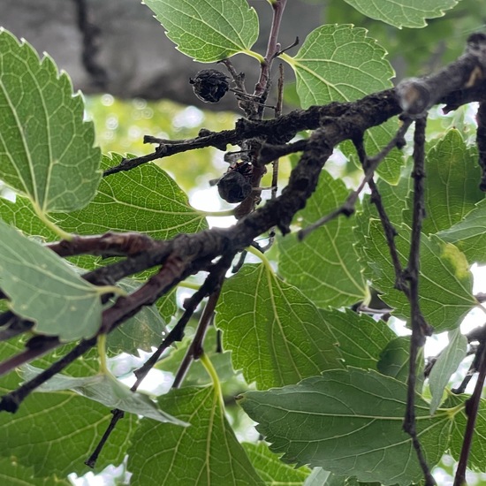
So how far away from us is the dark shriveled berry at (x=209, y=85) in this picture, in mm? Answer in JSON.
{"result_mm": 250}
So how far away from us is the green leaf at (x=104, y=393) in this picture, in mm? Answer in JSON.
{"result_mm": 210}
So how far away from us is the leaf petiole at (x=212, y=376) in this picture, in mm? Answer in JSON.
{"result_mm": 269}
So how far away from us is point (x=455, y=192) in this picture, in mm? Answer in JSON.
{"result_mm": 255}
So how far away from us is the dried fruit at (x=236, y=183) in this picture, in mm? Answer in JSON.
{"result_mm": 236}
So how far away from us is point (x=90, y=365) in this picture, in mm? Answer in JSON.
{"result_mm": 278}
